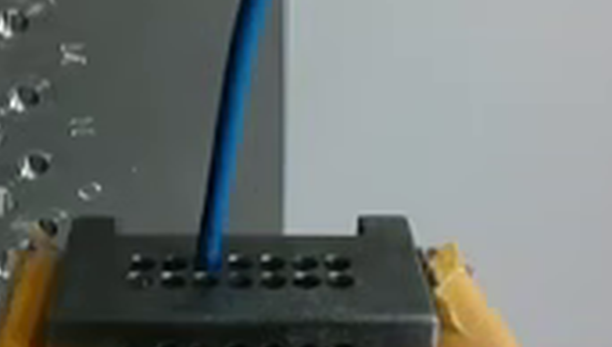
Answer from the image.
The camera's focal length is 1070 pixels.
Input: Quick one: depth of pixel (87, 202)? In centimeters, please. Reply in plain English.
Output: From the viewpoint of this photo, pixel (87, 202) is 26.7 cm away.
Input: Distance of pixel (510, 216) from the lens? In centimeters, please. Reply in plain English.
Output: Seen from the camera, pixel (510, 216) lies at a depth of 78.4 cm.
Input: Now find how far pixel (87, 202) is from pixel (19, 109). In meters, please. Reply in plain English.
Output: The distance from pixel (19, 109) to pixel (87, 202) is 0.032 m.
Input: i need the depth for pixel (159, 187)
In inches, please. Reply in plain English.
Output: Along the camera's viewing axis, pixel (159, 187) is 10.6 in out.
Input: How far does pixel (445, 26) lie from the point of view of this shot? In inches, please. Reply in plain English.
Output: Pixel (445, 26) sits 26.6 in from the camera.
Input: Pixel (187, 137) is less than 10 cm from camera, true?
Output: No
